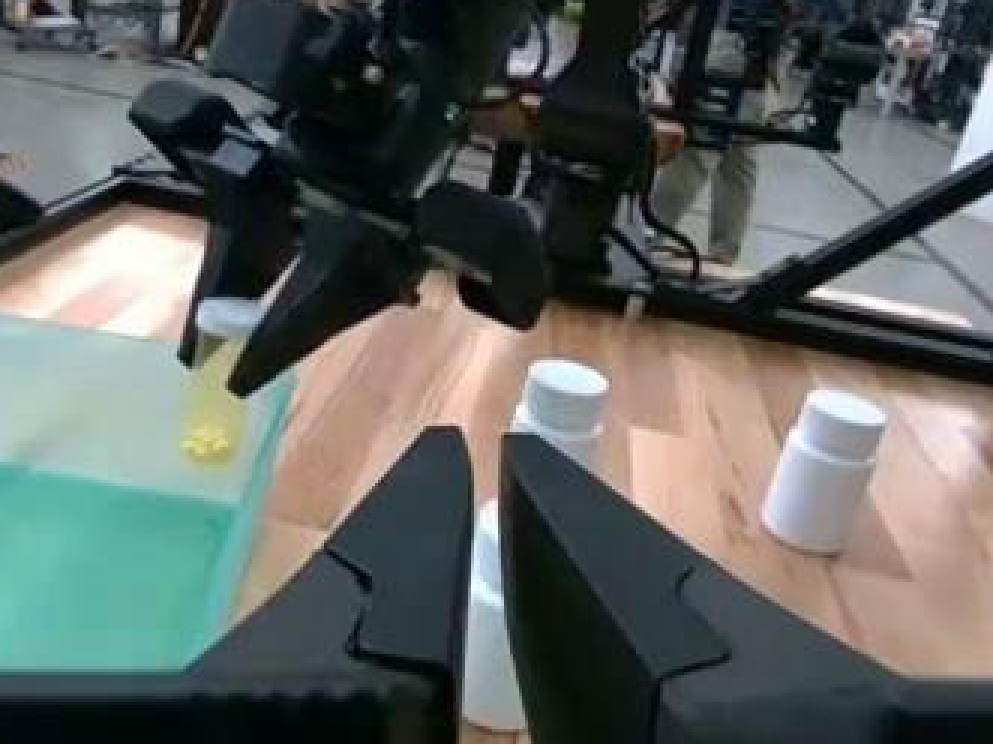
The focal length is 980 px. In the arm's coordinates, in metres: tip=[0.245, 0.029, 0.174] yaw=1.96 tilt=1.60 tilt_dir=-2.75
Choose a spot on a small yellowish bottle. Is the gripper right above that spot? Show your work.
Small yellowish bottle: pixel (226, 316)
Spot straight below the gripper: below the picture
Error right in the picture: about -0.069 m
Error up in the picture: about 0.257 m
Picture right, in the arm's axes = (cos(yaw), sin(yaw)) = (cos(1.96), sin(1.96)) = (-0.379, 0.925)
Picture up, in the arm's axes = (-sin(yaw), cos(yaw)) = (-0.925, -0.379)
Move = error right * picture right + error up * picture up = -0.069 * (-0.379, 0.925) + 0.257 * (-0.925, -0.379) = (-0.212, -0.161) m
New position = tip + move = (0.245, 0.029) + (-0.212, -0.161) = (0.033, -0.132) m
Distance to move = sqrt((-0.212)^2 + (-0.161)^2) = 0.266 m
Lined up (within 0.02 m)? 0.266 >= 0.02, so no
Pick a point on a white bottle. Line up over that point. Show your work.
White bottle: pixel (826, 469)
Spot straight below the gripper: below the picture
Error right in the picture: about 0.209 m
Error up in the picture: about 0.311 m
Picture right, in the arm's axes = (cos(yaw), sin(yaw)) = (cos(1.96), sin(1.96)) = (-0.379, 0.925)
Picture up, in the arm's axes = (-sin(yaw), cos(yaw)) = (-0.925, -0.379)
Move = error right * picture right + error up * picture up = 0.209 * (-0.379, 0.925) + 0.311 * (-0.925, -0.379) = (-0.367, 0.075) m
New position = tip + move = (0.245, 0.029) + (-0.367, 0.075) = (-0.122, 0.104) m
Distance to move = sqrt((-0.367)^2 + 0.075^2) = 0.375 m
Lined up to begin with (within 0.02 m)? 0.375 >= 0.02, so no
